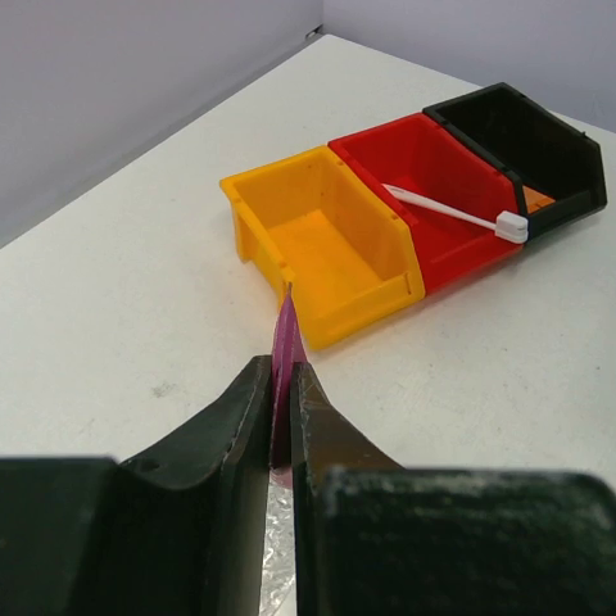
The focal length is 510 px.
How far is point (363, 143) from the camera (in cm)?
52.2
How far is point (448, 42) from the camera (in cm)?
74.1
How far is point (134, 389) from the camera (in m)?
0.43
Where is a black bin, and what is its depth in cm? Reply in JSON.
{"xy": [546, 157], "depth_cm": 55.7}
